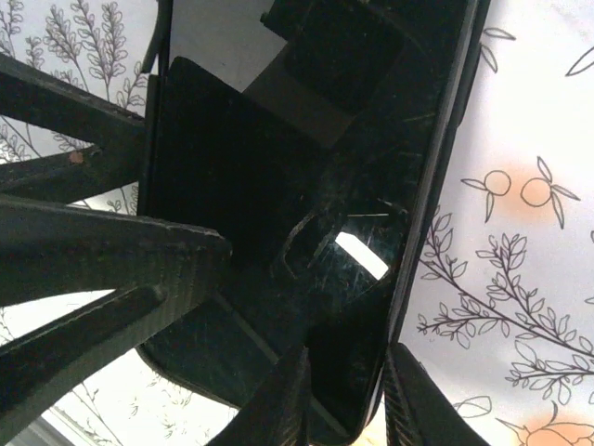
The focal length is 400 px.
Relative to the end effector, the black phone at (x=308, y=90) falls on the left.
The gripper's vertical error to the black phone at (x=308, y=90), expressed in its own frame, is 6.1 cm up.
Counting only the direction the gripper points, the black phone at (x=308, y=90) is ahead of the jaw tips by 1.9 cm.
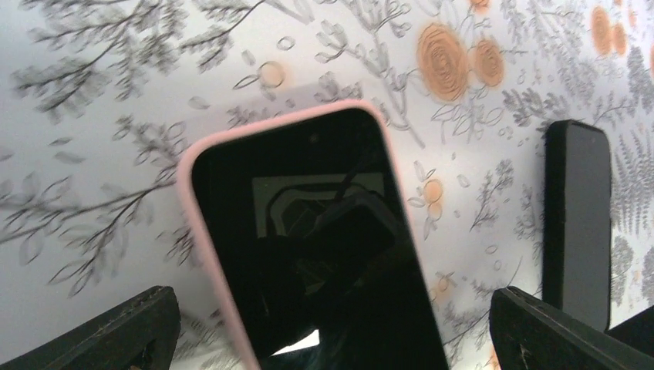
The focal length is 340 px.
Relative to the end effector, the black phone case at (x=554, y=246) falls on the right.
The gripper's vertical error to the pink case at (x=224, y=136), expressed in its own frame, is 4.0 cm up.
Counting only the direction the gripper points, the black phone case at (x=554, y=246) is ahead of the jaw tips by 10.6 cm.
